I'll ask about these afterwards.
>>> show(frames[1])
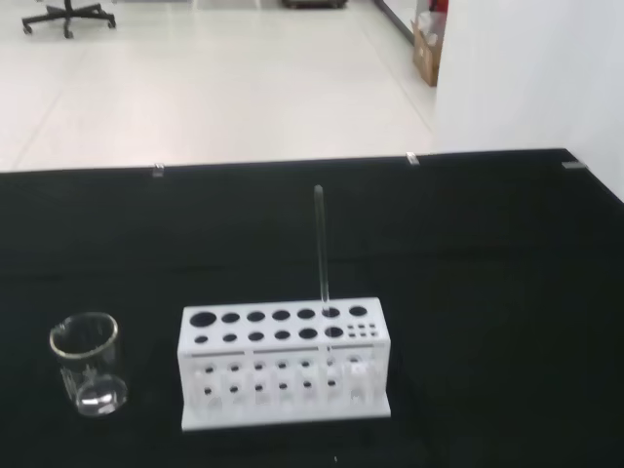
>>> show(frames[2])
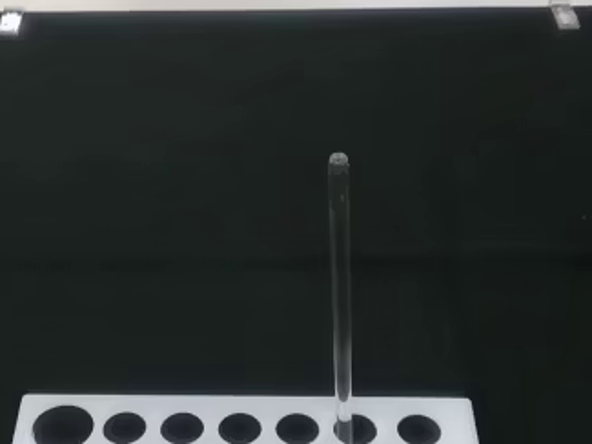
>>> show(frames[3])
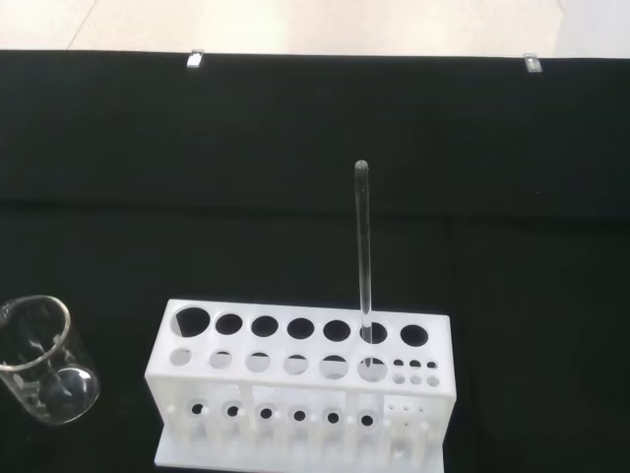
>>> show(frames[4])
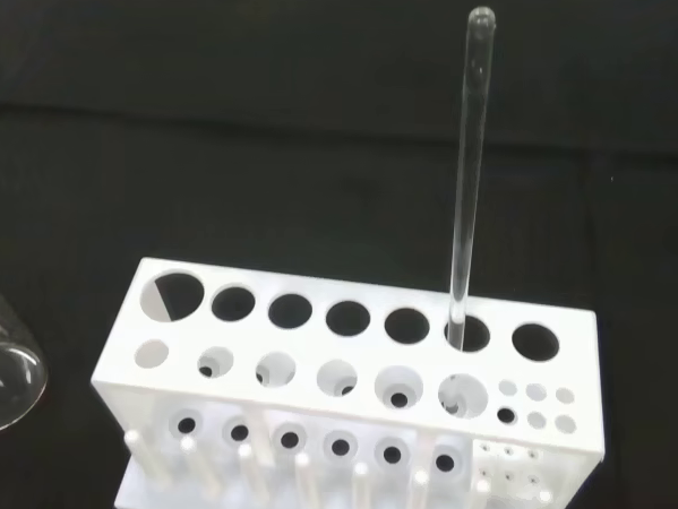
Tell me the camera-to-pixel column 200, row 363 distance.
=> 325mm
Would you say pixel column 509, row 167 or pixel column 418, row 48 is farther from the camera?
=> pixel column 418, row 48
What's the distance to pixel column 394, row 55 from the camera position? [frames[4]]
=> 589mm
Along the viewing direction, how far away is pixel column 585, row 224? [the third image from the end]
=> 807mm
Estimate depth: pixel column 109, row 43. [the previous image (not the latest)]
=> 2320mm
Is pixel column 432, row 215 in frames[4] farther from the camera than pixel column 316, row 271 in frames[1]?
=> no
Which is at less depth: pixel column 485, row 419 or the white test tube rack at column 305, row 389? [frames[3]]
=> the white test tube rack at column 305, row 389
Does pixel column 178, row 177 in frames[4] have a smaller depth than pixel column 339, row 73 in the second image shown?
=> yes
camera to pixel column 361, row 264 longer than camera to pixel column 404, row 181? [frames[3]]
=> no
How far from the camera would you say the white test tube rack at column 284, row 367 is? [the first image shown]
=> 661mm
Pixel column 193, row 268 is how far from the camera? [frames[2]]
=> 759mm
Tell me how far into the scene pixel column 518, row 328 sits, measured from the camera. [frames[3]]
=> 572mm
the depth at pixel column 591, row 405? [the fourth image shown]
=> 301mm
